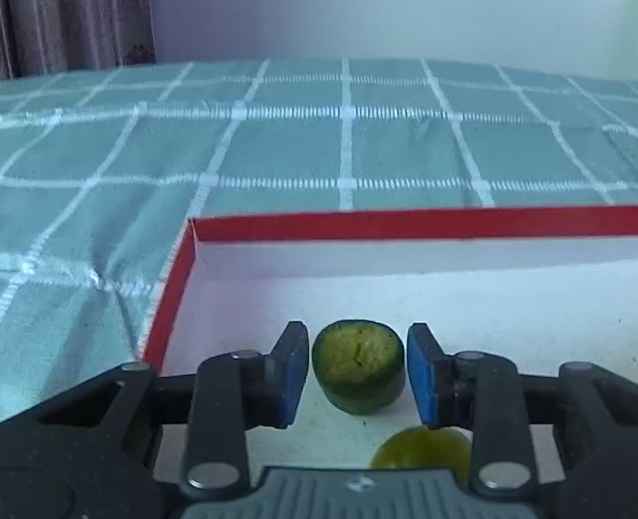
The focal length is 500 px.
Question: Of point (448, 199) and point (133, 307), which one is farther from the camera?
Answer: Point (448, 199), I'd say.

Question: Now find how far point (593, 196) is from point (71, 91).
Answer: About 515 millimeters.

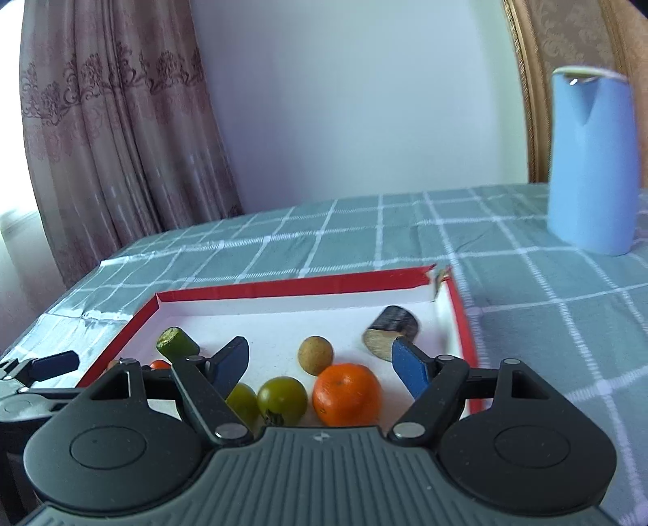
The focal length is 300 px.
Question: Of point (74, 177) and point (334, 254), which one is farther from the camera?
Answer: Point (74, 177), I'd say.

Question: Now find how far point (191, 161) is from point (399, 209).
Answer: About 1030 millimeters.

